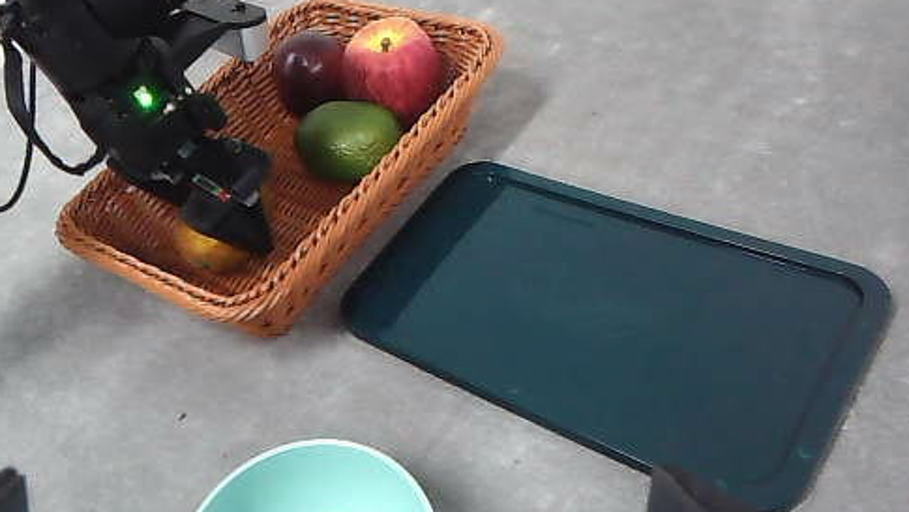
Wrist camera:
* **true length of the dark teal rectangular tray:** 27.1 centimeters
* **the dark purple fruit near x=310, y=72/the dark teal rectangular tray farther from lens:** the dark purple fruit
